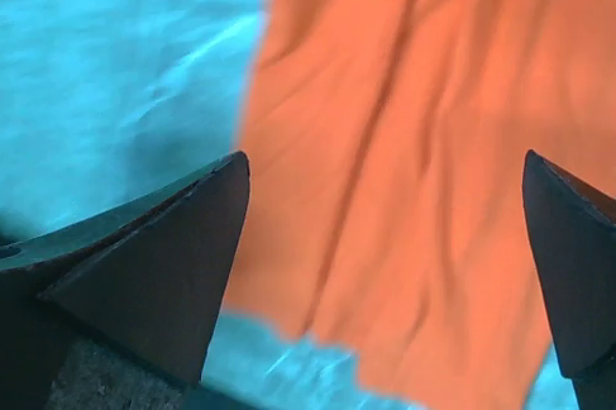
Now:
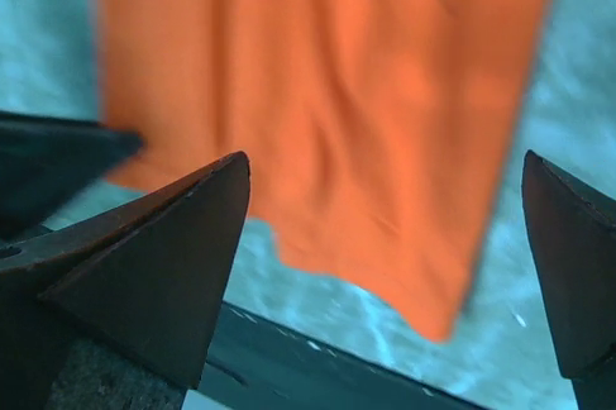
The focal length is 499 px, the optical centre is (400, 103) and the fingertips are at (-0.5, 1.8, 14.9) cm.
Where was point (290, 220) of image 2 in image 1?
[377, 353]
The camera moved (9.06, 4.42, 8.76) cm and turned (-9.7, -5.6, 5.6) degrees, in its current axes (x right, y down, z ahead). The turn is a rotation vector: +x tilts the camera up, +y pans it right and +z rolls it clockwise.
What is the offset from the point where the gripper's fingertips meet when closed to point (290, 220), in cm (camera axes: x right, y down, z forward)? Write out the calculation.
Match in image 1: (377, 353)
Lens distortion: small
Corrected for the turn = (377, 353) rotated by (9.7, 5.6, -5.6) degrees = (445, 254)
Parallax in x = 445 - 290 = 155 px
Pixels from centre = 445 - 400 = 45 px
Depth = (focal length · move right - pixels from centre · move ahead) / parallax = (499 · 9.06 - 45 · 8.76) / 155 = (4520.94 - 394.2) / 155 = 4126.74 / 155 = 26.6 cm
Right of the camera = (x - centre x) · depth / focal length = (290 - 400) · 26.6 / 499 = -5.9 cm
Down from the camera = (y - centre y) · depth / focal length = (220 - 103) · 26.6 / 499 = 6.2 cm
Offset = (right, down, depth) - fingertips = (-5.9, 6.2, 26.6) - (-0.5, 1.8, 14.9) = (-5.4, 4.4, 11.7) cm
Between the fingers? no
